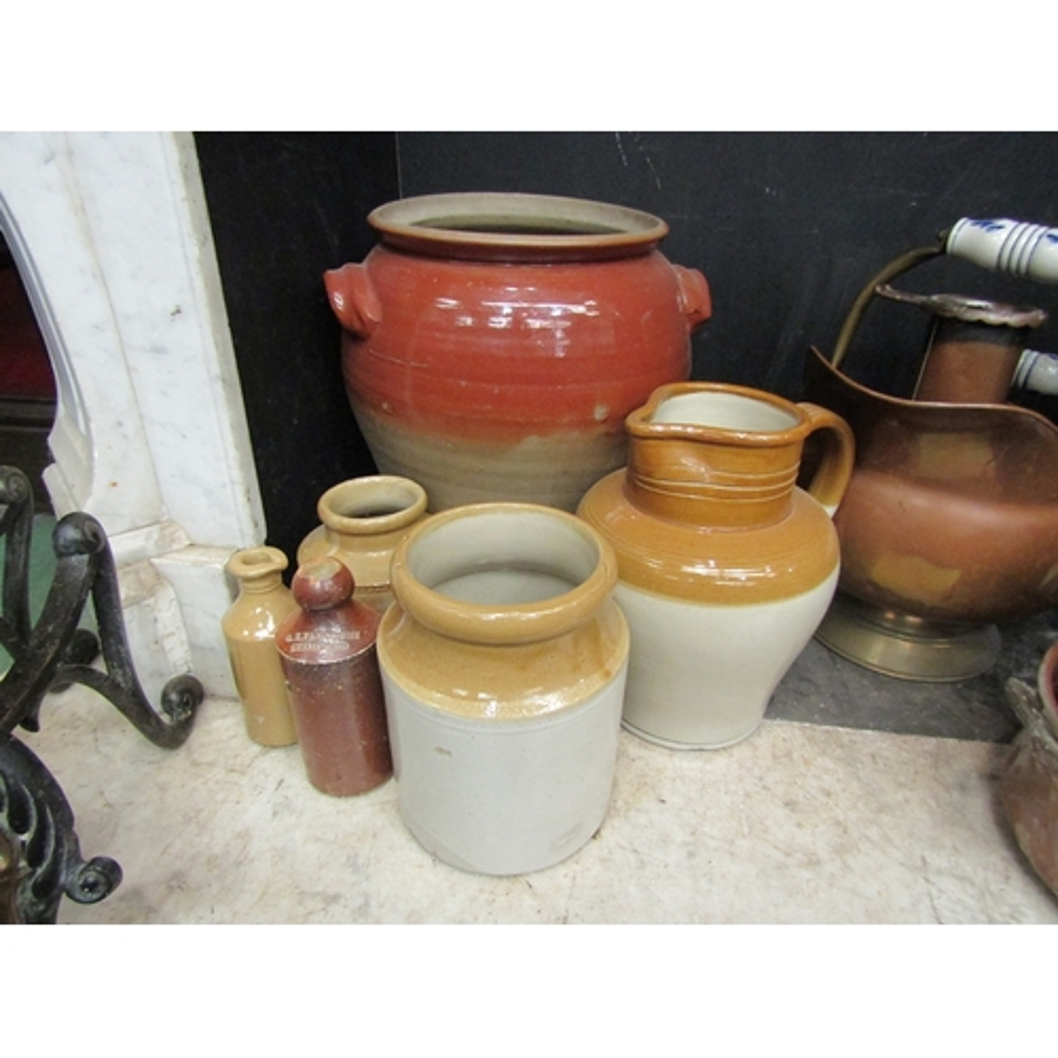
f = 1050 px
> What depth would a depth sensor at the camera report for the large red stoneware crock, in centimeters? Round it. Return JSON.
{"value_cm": 84}
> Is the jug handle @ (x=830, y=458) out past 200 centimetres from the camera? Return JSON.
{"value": false}
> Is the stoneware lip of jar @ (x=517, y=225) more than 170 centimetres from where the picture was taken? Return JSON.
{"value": false}
